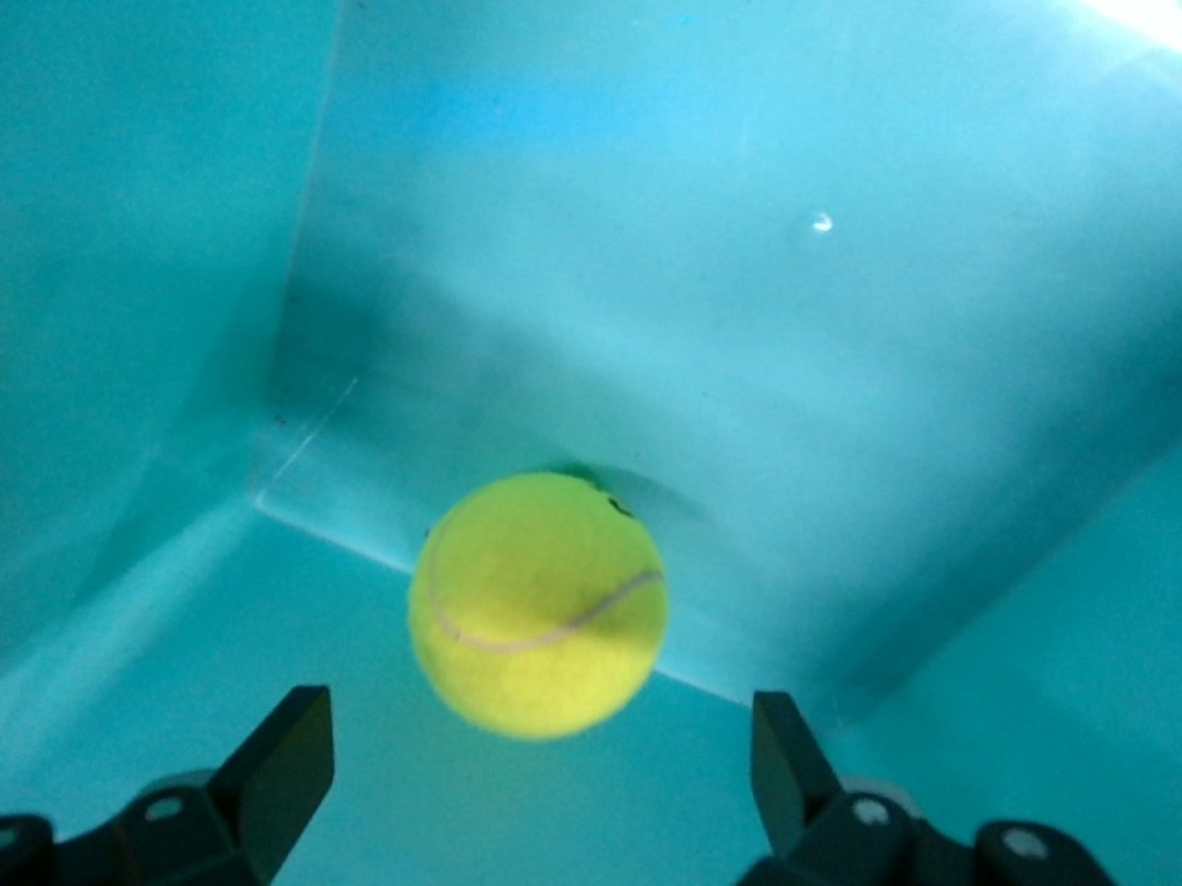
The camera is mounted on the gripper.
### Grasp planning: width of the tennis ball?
About 66mm, judging by the image.

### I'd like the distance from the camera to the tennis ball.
Roughly 169mm from the viewpoint.

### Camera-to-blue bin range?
141mm or so.

